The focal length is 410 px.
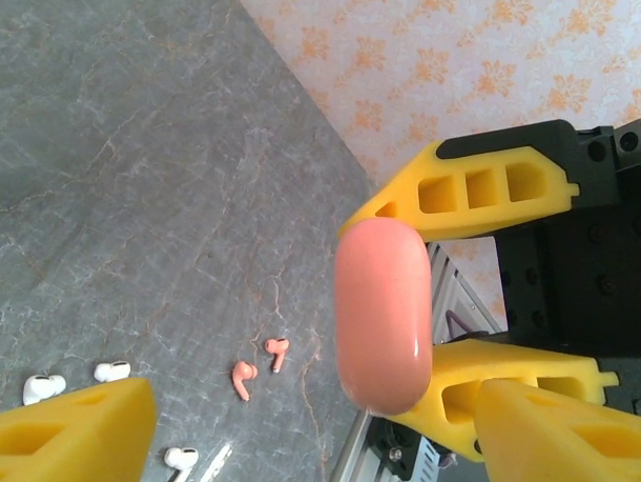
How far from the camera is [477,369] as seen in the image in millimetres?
114

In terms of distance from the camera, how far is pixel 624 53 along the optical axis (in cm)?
52.4

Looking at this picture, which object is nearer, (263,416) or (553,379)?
(553,379)

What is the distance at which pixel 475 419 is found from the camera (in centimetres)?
9.6

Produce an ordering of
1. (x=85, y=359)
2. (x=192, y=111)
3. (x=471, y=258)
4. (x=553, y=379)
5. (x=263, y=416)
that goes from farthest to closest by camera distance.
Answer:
(x=471, y=258) → (x=192, y=111) → (x=263, y=416) → (x=85, y=359) → (x=553, y=379)

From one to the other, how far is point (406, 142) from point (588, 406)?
0.642 meters

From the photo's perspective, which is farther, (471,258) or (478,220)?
(471,258)

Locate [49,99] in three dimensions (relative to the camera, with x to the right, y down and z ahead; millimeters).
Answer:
(-227, -119, 338)

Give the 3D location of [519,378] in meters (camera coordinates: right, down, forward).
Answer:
(0.054, 0.037, 0.113)

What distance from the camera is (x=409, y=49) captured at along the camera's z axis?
0.613 m

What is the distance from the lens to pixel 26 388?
9.51 inches

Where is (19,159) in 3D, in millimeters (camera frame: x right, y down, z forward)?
(-226, -61, 301)

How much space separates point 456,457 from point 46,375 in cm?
48.3

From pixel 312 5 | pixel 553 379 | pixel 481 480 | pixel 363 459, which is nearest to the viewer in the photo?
pixel 553 379

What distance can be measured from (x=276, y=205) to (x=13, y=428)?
1.392 feet

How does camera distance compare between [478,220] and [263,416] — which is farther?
[263,416]

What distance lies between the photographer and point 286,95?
601 millimetres

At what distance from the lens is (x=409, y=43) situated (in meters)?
0.609

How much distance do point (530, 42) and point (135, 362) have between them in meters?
0.601

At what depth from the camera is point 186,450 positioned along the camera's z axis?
0.966ft

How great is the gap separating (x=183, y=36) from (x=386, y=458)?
0.533m

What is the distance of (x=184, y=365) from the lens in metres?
0.326

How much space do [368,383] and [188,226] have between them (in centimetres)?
33.3
